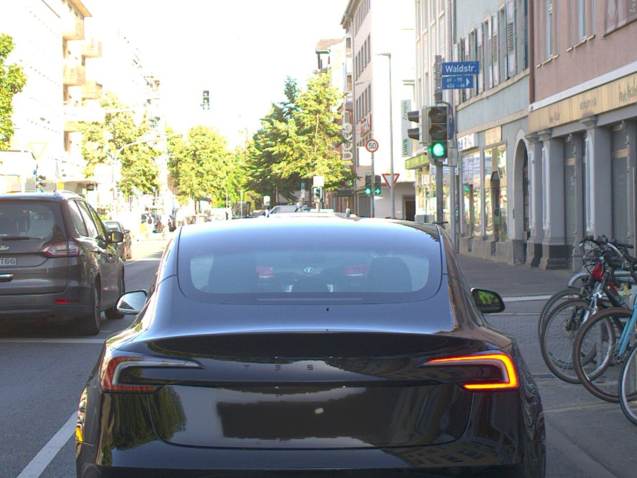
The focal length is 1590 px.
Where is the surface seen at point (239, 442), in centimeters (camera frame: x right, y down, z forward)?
(-28, 70, 556)

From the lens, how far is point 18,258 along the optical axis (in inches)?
695

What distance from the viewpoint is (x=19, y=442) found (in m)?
10.3

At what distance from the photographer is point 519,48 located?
44350mm

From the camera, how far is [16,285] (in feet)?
57.8

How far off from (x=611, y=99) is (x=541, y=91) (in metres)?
8.74

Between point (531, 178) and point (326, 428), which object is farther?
point (531, 178)

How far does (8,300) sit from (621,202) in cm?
1705

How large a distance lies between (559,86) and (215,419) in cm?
3246

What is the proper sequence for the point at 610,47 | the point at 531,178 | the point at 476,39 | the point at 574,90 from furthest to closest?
the point at 476,39, the point at 531,178, the point at 574,90, the point at 610,47

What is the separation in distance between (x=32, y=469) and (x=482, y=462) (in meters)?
4.34

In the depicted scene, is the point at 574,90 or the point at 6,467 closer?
the point at 6,467

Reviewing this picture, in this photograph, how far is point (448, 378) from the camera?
568cm

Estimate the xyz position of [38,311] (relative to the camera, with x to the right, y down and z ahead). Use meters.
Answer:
(-3.10, 0.80, 17.65)

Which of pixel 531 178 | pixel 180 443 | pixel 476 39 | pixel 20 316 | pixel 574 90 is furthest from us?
pixel 476 39

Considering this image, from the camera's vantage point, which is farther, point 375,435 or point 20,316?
point 20,316

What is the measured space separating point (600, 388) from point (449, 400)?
641 cm

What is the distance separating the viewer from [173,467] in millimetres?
5593

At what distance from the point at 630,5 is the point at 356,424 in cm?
2525

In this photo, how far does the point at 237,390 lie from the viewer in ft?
18.6

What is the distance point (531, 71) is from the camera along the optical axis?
4147 centimetres

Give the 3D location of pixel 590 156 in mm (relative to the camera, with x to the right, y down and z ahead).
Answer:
(5891, -1768, 34489)

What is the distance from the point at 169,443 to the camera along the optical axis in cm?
547
